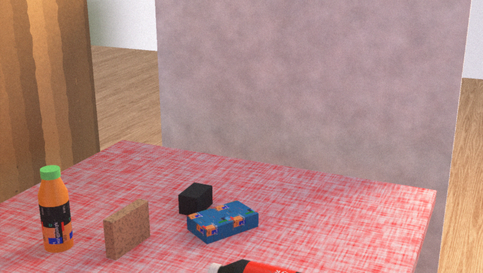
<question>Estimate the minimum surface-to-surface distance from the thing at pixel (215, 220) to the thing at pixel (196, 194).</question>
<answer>27 mm</answer>
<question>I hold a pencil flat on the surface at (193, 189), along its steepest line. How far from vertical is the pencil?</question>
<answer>90 degrees</answer>
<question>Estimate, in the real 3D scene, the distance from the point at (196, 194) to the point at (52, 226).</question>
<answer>255 mm</answer>
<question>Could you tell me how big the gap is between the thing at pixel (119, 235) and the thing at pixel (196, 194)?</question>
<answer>92 mm</answer>
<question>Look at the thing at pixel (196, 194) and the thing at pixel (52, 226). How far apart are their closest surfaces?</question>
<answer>193 mm</answer>
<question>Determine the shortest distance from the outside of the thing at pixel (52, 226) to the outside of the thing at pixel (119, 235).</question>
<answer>71 mm</answer>
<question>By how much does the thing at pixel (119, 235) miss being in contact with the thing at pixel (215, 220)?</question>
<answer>64 mm</answer>
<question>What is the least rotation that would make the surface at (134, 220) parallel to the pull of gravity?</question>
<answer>0 degrees</answer>
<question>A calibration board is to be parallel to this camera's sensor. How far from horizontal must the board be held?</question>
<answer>71 degrees</answer>
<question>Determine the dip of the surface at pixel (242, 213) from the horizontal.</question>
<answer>0 degrees</answer>
